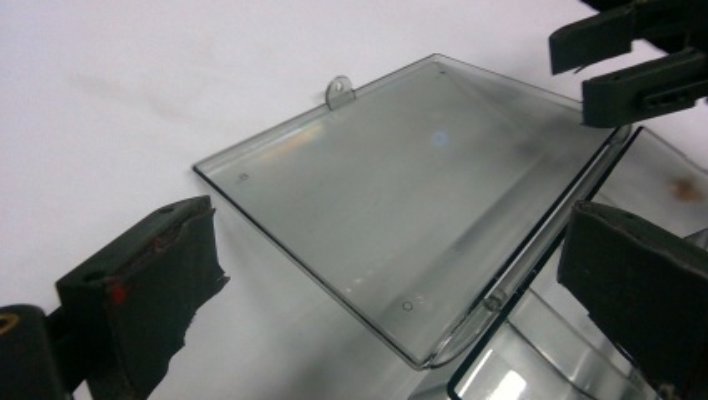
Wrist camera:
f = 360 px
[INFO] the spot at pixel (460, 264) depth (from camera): 16.8 centimetres
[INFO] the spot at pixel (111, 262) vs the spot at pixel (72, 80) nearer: The spot at pixel (111, 262)
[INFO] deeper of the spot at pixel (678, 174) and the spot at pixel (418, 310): The spot at pixel (678, 174)
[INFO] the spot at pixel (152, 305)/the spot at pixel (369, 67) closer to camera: The spot at pixel (152, 305)
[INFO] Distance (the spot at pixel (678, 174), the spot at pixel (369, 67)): 22.7 centimetres
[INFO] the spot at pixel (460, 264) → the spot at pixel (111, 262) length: 14.1 centimetres
